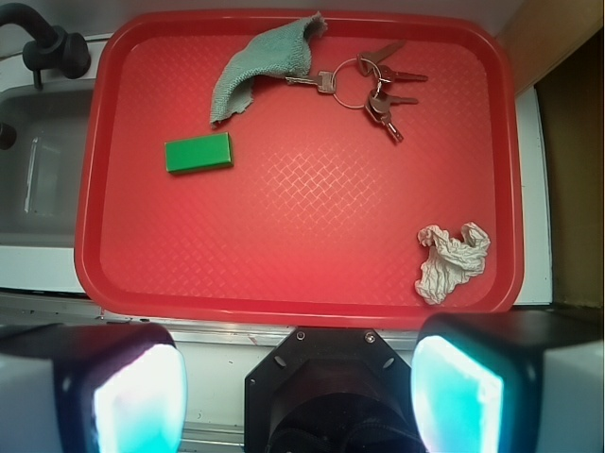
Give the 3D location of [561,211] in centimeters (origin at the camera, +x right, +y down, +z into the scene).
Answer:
(25.7, -1.8, 27.3)

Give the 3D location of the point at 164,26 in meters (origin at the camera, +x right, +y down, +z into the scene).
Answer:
(-0.127, -0.210, 0.305)

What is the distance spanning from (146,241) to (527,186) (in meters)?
0.367

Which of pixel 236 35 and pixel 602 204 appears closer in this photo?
pixel 602 204

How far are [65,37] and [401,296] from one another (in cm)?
41.3

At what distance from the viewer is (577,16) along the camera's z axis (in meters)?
0.199

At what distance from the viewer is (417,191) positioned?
11.28 inches

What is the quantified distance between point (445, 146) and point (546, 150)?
10.7 centimetres

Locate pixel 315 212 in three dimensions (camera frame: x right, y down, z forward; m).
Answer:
(0.025, -0.017, 0.287)

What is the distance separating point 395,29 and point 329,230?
212 mm

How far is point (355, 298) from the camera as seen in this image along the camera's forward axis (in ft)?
0.912

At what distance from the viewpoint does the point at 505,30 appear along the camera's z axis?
0.288m

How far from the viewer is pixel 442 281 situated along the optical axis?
26.9 cm

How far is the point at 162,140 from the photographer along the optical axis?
0.299m

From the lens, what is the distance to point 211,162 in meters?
0.283

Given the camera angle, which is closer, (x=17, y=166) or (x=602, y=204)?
(x=602, y=204)

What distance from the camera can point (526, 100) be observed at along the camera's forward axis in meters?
0.295

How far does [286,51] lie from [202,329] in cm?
26.8

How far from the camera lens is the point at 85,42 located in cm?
30.6

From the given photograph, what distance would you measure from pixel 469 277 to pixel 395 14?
26.5 cm
